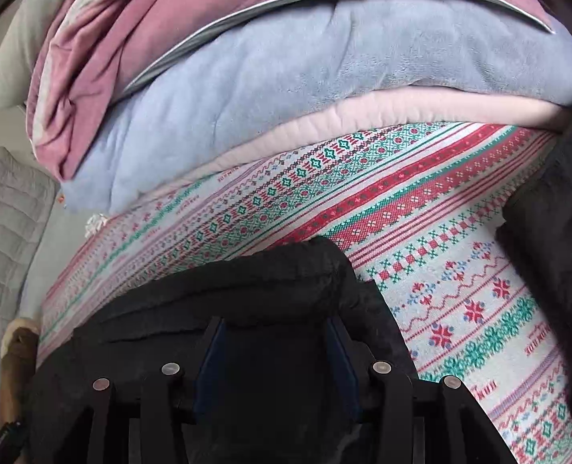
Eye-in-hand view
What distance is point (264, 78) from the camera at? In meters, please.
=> 0.194 meters.
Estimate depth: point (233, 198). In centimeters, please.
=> 27.3 centimeters.
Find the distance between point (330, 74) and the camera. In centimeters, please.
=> 18.0 centimeters.
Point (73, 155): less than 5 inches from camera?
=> No.
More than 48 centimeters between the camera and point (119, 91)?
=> No.
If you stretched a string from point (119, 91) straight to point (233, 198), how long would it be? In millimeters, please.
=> 197 millimeters.
